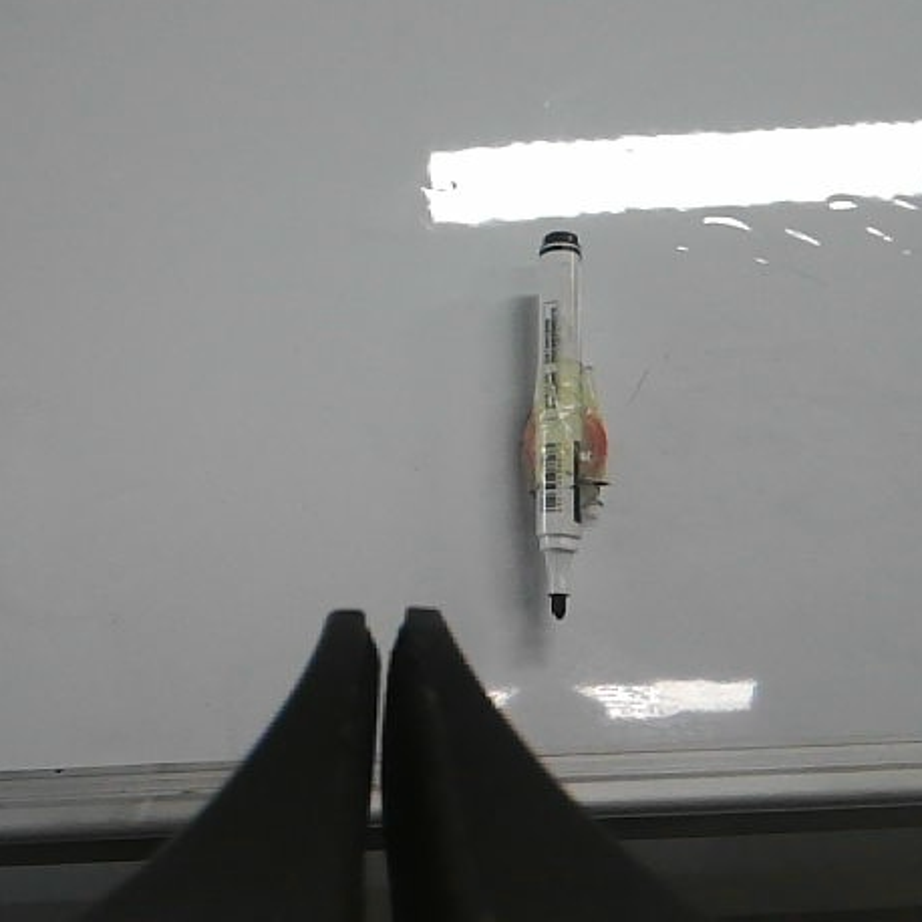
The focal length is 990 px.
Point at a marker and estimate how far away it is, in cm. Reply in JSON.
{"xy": [564, 447], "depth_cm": 33.3}
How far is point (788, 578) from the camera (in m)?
0.34
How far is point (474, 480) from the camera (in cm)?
35.1
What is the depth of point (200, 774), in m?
0.31
